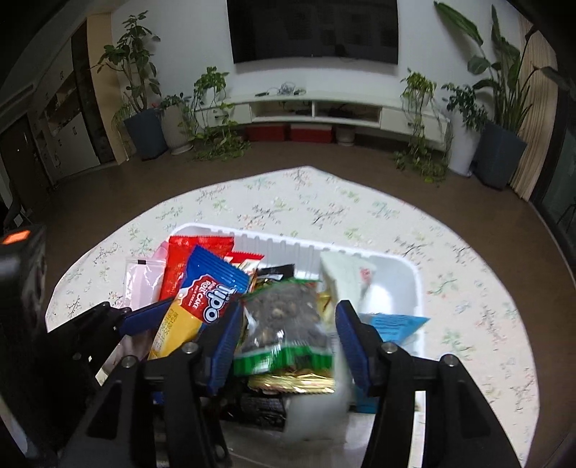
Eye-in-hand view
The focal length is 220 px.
Which one is farther, camera-wise: the light blue pack near (392, 324) or the white TV shelf near (317, 104)?
white TV shelf
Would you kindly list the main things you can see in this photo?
Black robotic grippers, snack packs, a white bin, a speckled table, potted plants, a white shelf and a dark screen
Range to the spot near (202, 306) in cm?
15.0
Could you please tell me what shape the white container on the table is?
Rectangular with rounded corners
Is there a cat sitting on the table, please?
No, there isn't.
